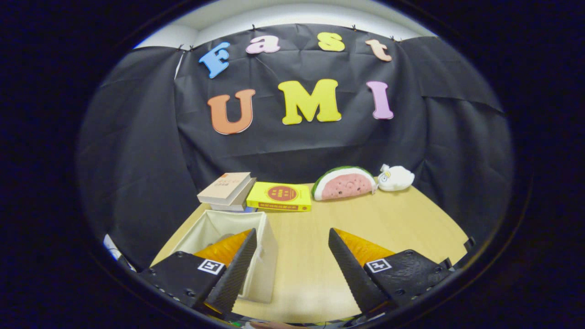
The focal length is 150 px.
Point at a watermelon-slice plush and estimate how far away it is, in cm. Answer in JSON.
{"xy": [344, 183], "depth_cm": 60.1}
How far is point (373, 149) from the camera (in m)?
0.872
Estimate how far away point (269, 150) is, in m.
0.893
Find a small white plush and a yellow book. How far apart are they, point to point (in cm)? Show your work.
Small white plush: at (395, 177), depth ≈ 58.6 cm
Yellow book: at (280, 196), depth ≈ 59.8 cm
Difference across the image ≈ 54.5 cm
Depth difference = 59.8 - 58.6 = 1.2 cm
Total distance = √(difference across the image² + depth difference²) = √(54.5² + 1.2²) = 54.5 cm
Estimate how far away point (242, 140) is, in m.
0.883
